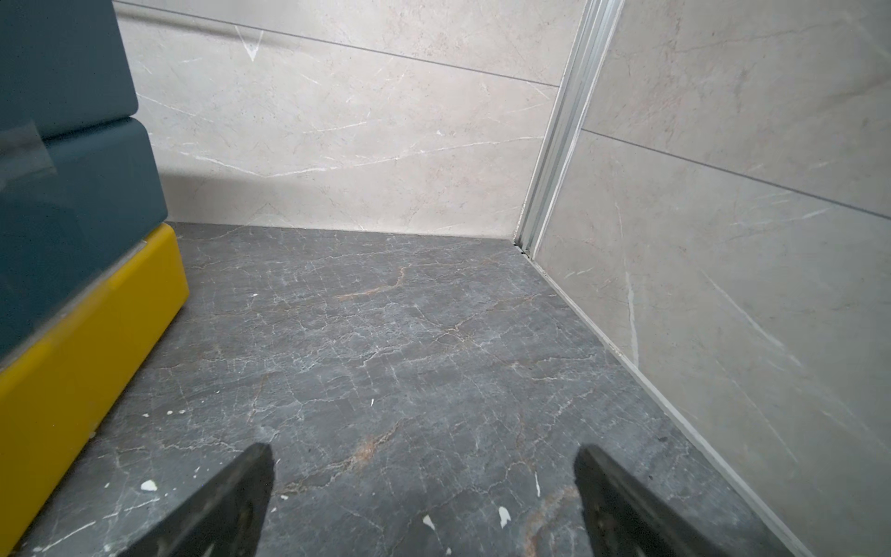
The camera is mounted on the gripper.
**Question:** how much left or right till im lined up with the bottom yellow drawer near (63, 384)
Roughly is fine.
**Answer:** left by 20 cm

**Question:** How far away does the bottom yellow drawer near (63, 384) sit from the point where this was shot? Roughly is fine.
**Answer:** roughly 17 cm

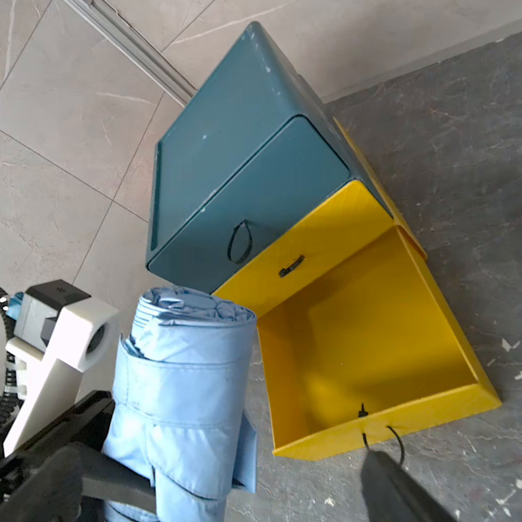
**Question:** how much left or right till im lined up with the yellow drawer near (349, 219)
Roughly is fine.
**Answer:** right by 11 cm

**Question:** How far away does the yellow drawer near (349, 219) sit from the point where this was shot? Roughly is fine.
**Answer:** roughly 31 cm

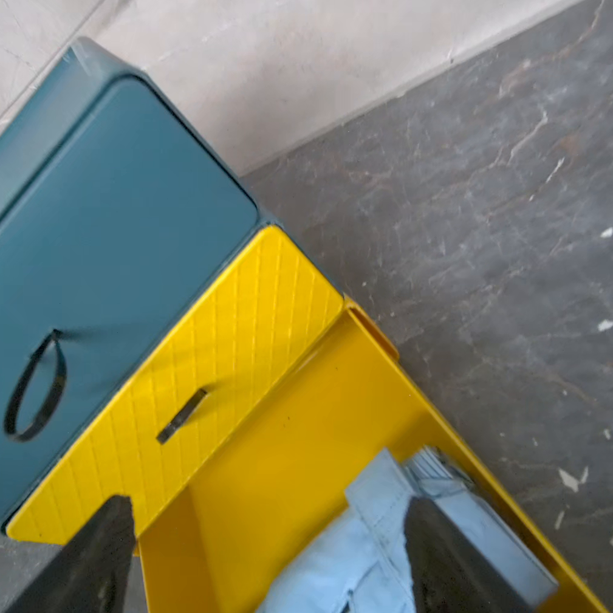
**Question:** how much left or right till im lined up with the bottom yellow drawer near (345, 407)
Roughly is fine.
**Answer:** right by 5 cm

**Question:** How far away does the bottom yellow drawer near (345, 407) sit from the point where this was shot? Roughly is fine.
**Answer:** roughly 27 cm

